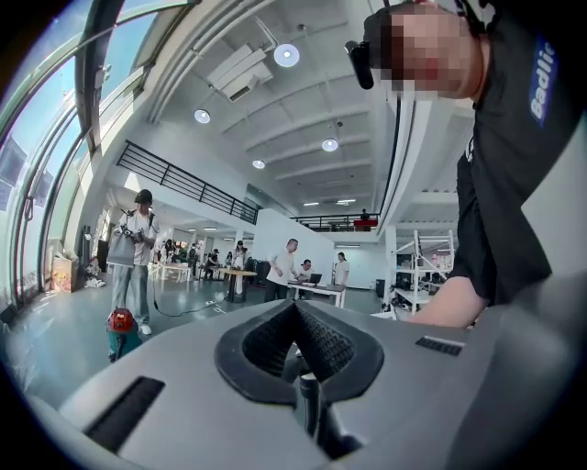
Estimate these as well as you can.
Give me the range from the camera to the point at 270,107.
I'd say 13.3 ft.
Give me the range from the camera to the point at 408,224.
I'd say 12.0 ft.
Give me the range from the camera to the point at 231,215.
I'd say 19.7 ft.
